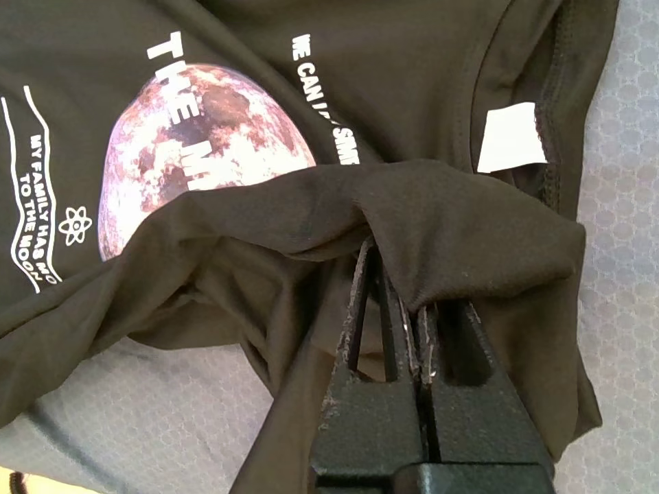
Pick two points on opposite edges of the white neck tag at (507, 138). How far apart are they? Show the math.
Real span ≈ 2.5 cm
Opposite edges: (502, 108), (512, 168)
Span in pixels = √((512 - 502)² + (168 - 108)²) = 61 px
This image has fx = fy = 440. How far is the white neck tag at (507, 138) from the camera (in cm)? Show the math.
Distance = focal length · real span / span in pixels = 440 · 2.5 / 61 = 18.0 cm
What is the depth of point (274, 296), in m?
0.178
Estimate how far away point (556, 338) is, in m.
0.131
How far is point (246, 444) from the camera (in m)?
0.242
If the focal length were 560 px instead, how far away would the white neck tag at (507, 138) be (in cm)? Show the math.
Distance = focal length · real span / span in pixels = 560 · 2.5 / 61 = 23.0 cm
